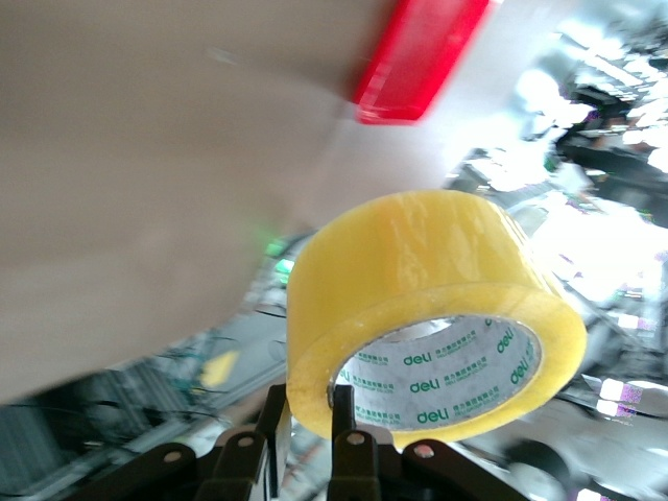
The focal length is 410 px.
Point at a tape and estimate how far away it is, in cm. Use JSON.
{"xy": [428, 308], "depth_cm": 11.6}
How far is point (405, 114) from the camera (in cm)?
88.9
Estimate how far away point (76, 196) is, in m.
0.48
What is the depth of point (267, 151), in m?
0.67
